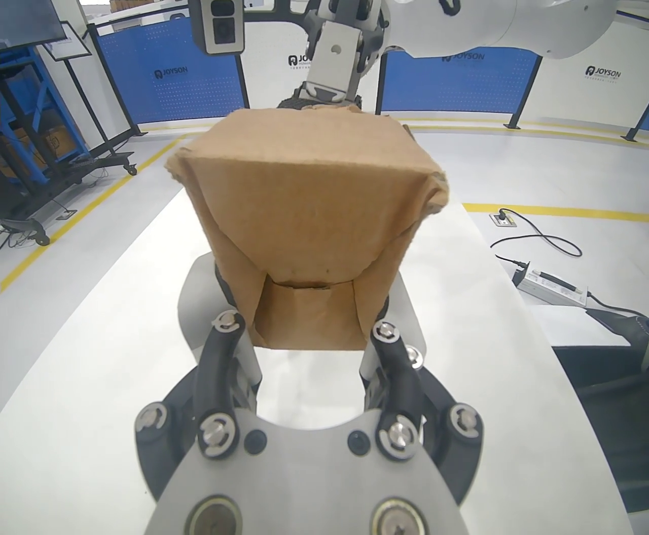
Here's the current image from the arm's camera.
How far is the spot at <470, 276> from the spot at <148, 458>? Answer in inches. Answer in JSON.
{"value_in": 15.7}
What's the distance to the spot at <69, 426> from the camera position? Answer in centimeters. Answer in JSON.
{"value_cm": 21.2}
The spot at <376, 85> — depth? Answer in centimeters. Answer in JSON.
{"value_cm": 245.0}
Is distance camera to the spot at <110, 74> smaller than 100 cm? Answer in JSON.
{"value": false}
